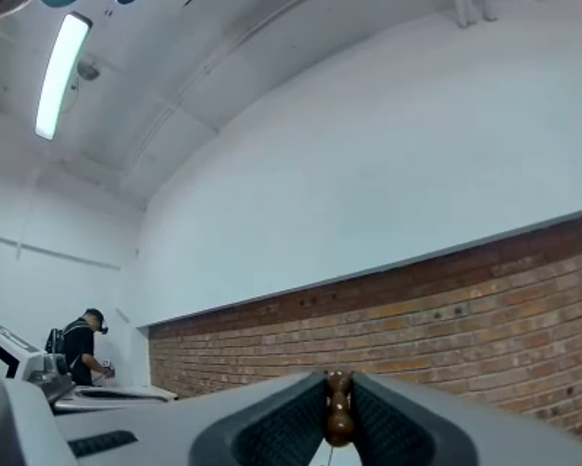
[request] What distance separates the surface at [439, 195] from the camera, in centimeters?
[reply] 70 centimeters.
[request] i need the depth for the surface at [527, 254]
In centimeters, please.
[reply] 53 centimeters.
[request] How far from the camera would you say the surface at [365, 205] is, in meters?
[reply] 0.89 meters.
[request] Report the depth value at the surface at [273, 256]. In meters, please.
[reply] 1.12 meters.
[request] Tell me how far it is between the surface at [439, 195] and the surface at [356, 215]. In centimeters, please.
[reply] 34 centimeters.
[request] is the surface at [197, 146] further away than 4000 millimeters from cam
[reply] No.
